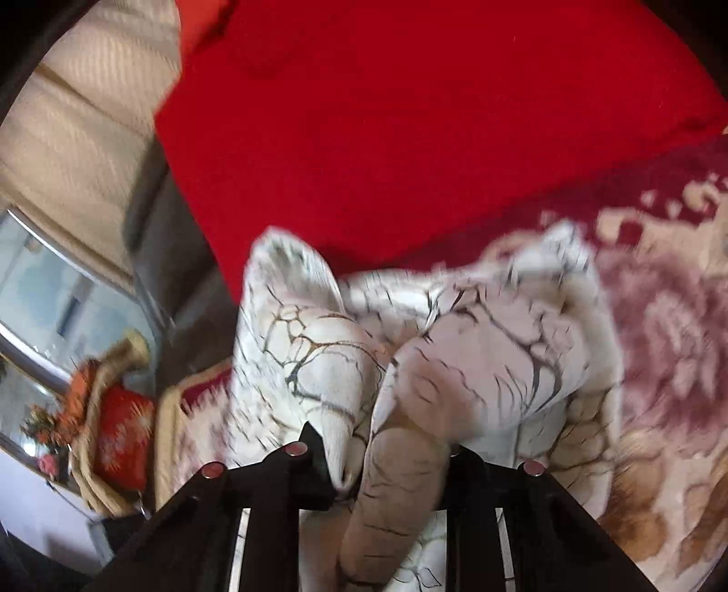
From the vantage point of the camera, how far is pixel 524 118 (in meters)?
0.188

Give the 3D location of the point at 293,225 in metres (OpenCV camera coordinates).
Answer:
(-0.083, -0.104, 0.288)

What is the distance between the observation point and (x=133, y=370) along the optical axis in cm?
54.9

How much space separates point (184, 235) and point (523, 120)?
592mm

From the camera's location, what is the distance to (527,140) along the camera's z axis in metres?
0.200

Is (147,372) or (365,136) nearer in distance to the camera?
(365,136)

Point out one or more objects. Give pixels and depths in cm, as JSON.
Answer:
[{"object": "red blanket", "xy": [409, 114], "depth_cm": 22.1}]

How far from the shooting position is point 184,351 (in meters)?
0.625

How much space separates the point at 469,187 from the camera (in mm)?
242

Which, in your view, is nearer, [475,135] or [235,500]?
[235,500]

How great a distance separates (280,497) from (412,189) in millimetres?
270

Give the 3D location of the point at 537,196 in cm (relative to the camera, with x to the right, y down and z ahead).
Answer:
(16.3, -12.0, 21.5)

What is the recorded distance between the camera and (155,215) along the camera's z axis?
476mm

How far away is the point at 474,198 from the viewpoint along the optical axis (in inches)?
9.63

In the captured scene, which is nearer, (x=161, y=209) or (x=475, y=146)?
(x=475, y=146)

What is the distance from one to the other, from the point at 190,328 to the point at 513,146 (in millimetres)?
706

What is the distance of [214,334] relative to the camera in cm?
52.2

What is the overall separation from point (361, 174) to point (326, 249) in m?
0.089
